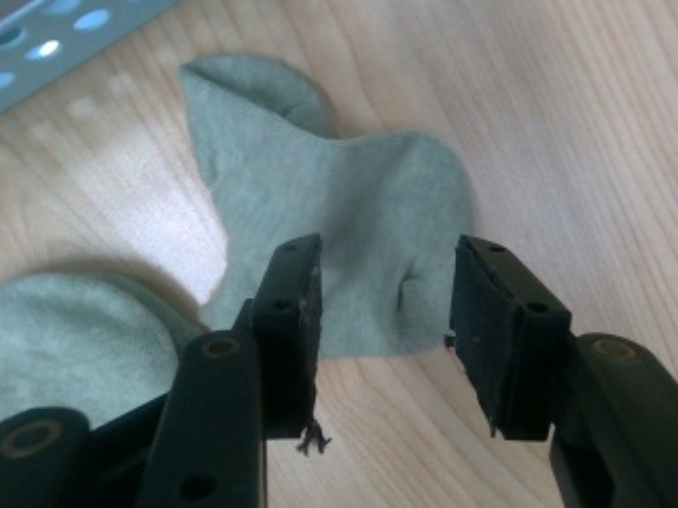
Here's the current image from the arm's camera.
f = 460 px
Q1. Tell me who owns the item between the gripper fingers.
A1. I can't tell that from the photo.

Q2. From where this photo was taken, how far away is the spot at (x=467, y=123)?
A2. 149 millimeters.

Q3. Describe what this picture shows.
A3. A black two-fingered gripper is held above a green sock-like piece of fabric on a light wood-grain surface, with another green fabric item at the left and part of a blue-grey perforated object in the top left corner.

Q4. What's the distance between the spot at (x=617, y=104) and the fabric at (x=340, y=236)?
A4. 102 millimeters.

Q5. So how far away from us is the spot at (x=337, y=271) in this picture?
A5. 148 millimeters.

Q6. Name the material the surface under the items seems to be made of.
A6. Wood, or a wood-look laminate.

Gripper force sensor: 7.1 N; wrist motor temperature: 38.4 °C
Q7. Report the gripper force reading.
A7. 7.1 N

